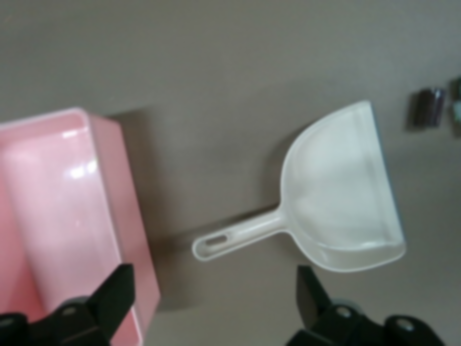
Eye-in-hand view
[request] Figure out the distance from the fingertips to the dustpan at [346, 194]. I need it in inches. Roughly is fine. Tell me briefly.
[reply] 12 in from the fingertips.
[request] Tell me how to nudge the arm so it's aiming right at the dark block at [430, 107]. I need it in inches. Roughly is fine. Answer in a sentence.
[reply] Jog 11 in to the right and 5 in up.
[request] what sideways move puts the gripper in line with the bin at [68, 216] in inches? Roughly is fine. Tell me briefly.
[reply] Approximately 10 in to the left.
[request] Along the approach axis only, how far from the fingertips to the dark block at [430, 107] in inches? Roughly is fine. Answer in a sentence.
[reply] It's 10 in.
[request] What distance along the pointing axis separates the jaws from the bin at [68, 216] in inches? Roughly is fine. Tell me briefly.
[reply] 11 in or so.
